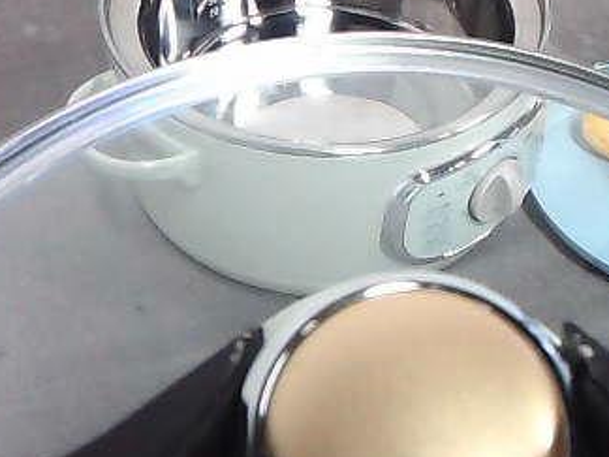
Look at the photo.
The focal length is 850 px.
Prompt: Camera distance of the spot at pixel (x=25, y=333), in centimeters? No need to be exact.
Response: 49 cm

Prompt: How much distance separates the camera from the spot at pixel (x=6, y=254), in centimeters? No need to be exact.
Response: 52 cm

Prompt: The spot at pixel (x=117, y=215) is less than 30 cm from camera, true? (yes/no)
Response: No

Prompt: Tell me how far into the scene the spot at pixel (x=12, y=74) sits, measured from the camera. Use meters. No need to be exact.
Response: 0.62 m

